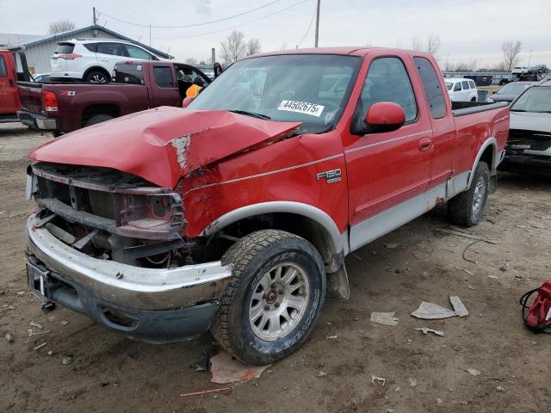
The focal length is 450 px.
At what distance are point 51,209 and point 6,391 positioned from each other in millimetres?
1102

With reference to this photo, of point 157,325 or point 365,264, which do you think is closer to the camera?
point 157,325

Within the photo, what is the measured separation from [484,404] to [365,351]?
0.76m

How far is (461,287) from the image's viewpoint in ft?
12.9

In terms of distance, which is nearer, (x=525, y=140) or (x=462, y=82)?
(x=525, y=140)

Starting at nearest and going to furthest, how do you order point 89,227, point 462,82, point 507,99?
point 89,227, point 507,99, point 462,82

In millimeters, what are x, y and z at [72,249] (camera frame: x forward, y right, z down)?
(2570, -1170, 251)

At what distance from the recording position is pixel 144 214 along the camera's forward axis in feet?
7.69

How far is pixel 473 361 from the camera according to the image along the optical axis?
289 cm

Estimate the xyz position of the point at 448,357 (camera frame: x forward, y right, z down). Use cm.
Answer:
(294, 114, 100)

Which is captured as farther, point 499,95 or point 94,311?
point 499,95

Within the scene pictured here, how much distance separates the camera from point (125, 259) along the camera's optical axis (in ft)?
7.73

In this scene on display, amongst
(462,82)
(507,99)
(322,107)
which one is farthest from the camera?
(462,82)

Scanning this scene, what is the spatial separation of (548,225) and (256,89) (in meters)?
4.32

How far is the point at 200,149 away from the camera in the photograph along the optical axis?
2.35 metres

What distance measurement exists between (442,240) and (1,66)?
12631 mm

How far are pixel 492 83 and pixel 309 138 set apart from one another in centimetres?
5551

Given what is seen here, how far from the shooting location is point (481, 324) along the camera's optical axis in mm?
3336

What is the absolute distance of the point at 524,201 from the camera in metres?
6.79

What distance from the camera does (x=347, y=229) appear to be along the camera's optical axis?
10.5 ft

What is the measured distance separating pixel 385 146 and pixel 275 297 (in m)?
1.45

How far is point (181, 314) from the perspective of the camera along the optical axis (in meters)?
2.27

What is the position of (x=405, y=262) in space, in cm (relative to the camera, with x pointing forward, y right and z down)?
(448, 131, 57)
